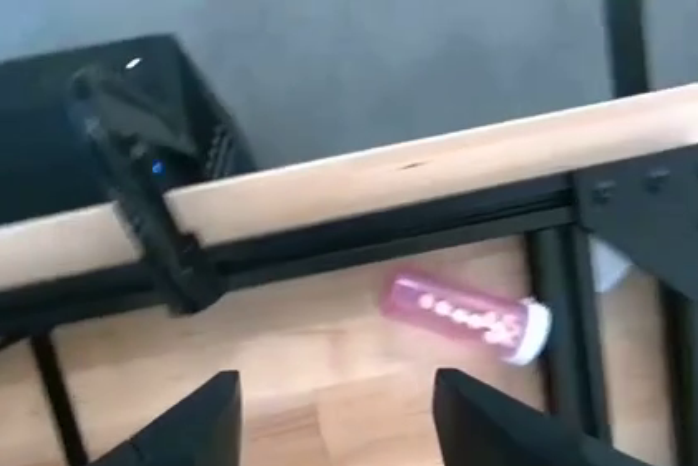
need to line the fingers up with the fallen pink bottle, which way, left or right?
Right
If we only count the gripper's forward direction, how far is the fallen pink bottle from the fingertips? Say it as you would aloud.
Twelve centimetres
